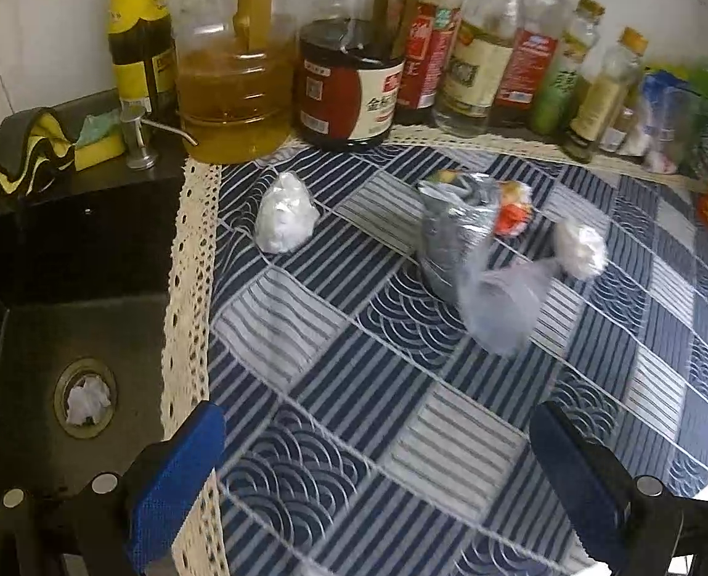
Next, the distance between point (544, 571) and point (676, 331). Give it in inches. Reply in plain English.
Taking depth into account, point (544, 571) and point (676, 331) are 11.4 inches apart.
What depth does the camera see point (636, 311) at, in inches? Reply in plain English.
From the viewpoint of this photo, point (636, 311) is 12.0 inches away.
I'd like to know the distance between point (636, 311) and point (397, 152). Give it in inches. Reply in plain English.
As the crow flies, point (636, 311) to point (397, 152) is 11.7 inches.
